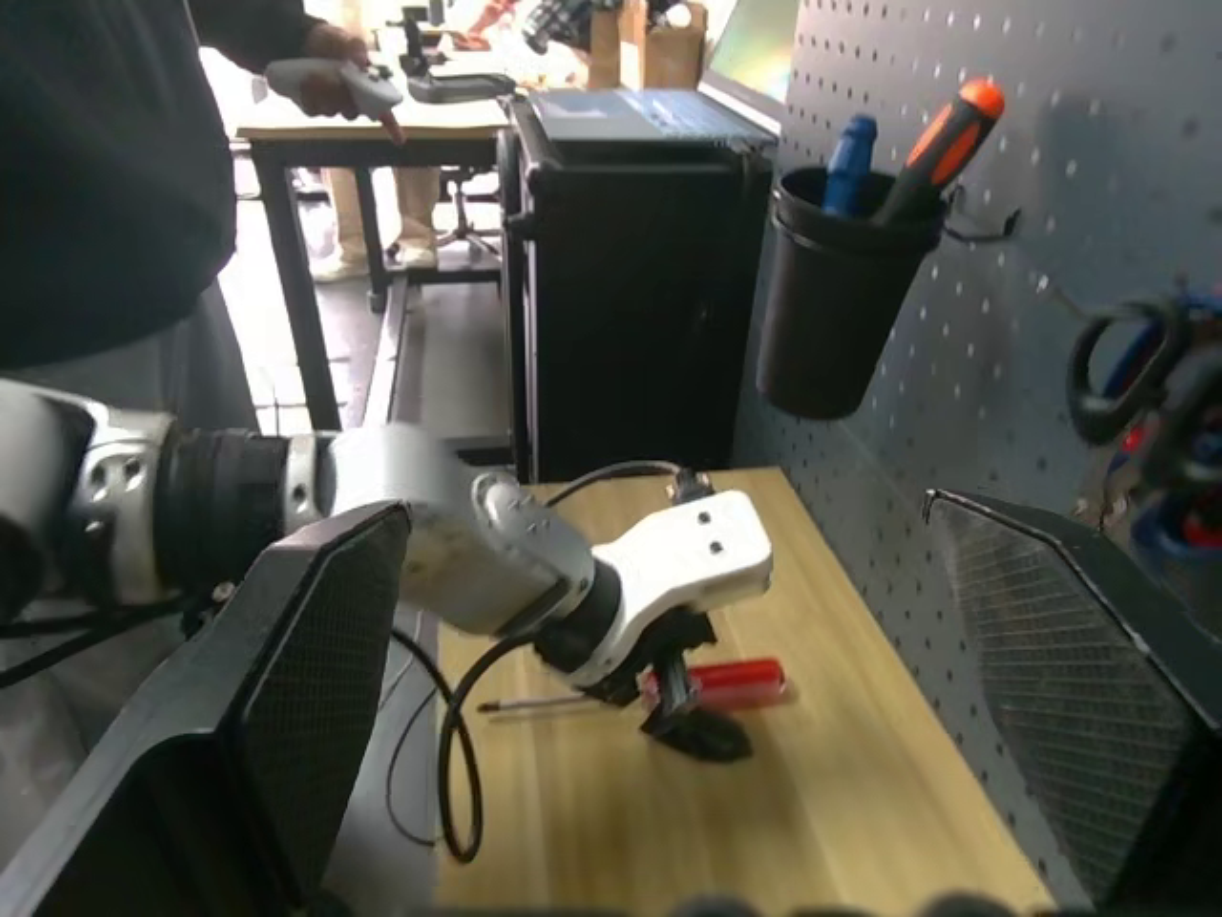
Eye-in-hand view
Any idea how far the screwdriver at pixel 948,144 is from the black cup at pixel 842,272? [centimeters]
7.2cm.
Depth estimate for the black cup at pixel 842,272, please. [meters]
0.369m.
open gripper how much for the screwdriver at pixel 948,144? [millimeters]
23mm.
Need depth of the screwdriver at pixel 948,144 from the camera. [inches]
13.5in.
